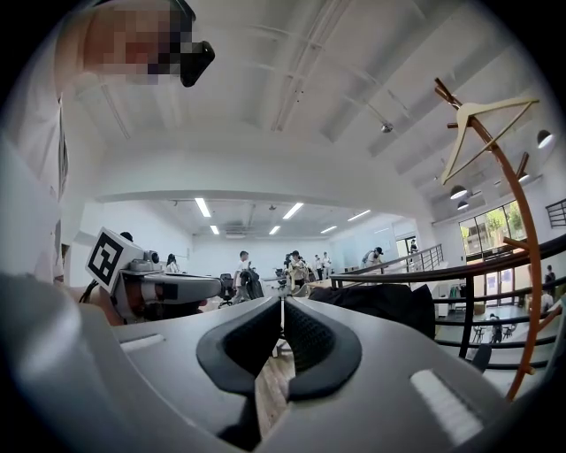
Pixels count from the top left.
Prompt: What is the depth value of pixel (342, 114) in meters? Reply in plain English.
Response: The estimated depth of pixel (342, 114) from the camera is 2.01 m.

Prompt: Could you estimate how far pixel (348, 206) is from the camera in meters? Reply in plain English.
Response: Seen from the camera, pixel (348, 206) lies at a depth of 2.35 m.

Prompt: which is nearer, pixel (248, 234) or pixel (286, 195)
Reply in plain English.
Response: The nearer to the camera, of pixel (248, 234) and pixel (286, 195), is pixel (286, 195).

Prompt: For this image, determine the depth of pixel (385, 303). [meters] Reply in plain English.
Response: The distance between the lens and pixel (385, 303) is 0.24 m.

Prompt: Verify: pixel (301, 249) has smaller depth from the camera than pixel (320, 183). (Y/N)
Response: N

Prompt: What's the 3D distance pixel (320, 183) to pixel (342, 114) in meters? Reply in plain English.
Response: The segment joining pixel (320, 183) and pixel (342, 114) has a length of 1.62 m.

